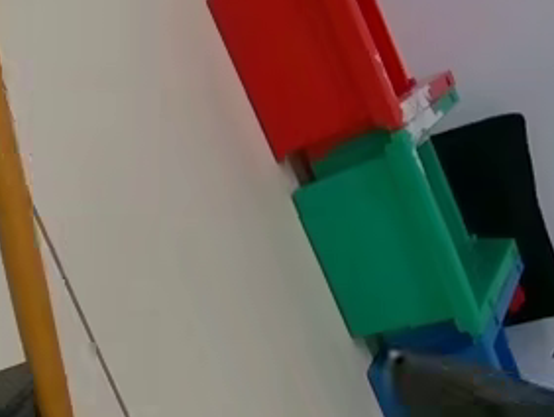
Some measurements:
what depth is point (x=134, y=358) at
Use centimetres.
Around 30.6 cm
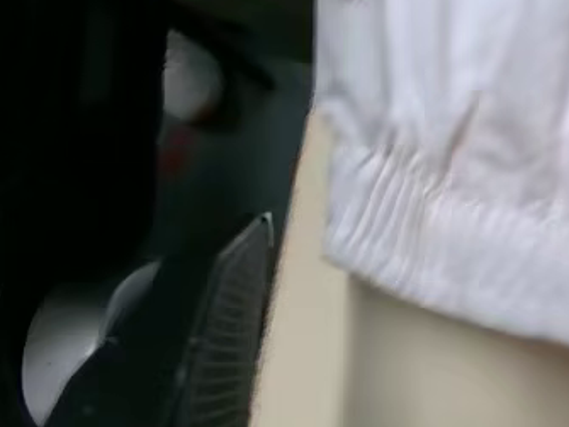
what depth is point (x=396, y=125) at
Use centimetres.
Around 11.6 cm
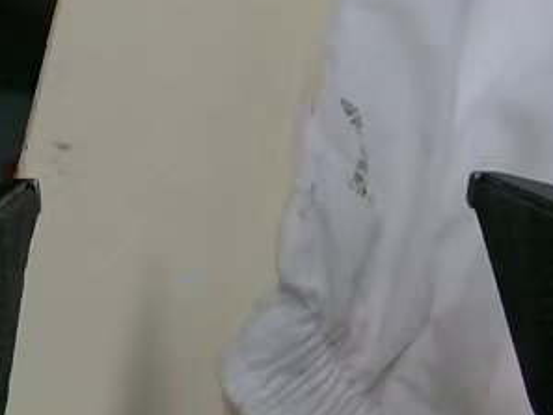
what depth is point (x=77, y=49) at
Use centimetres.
Around 19.3 cm
